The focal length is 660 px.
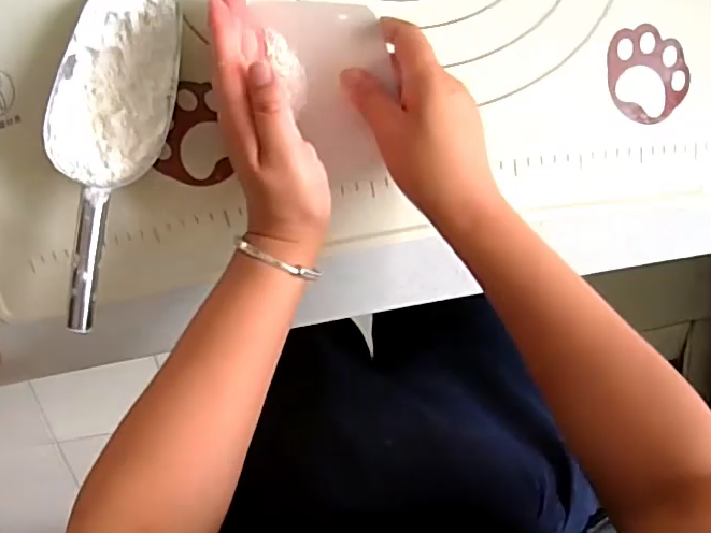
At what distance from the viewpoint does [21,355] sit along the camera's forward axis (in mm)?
462

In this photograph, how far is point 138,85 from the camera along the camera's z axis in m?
0.39

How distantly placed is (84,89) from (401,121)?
19.8 cm

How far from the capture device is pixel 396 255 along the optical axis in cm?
47.0

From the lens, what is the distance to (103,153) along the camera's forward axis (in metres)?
0.39

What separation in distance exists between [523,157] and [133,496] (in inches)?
13.02

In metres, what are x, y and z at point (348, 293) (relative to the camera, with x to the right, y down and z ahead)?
(-0.005, 0.020, 0.476)

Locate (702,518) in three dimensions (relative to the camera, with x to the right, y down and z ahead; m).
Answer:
(0.168, 0.111, 0.266)

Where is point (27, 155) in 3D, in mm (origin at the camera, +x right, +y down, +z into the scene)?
(-220, -82, 409)

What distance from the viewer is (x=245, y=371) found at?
0.36 m

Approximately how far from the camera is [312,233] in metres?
0.38

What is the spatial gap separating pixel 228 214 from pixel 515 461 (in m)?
0.25

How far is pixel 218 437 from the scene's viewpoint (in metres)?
0.34

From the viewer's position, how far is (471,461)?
15.47 inches

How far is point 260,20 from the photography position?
0.39 meters
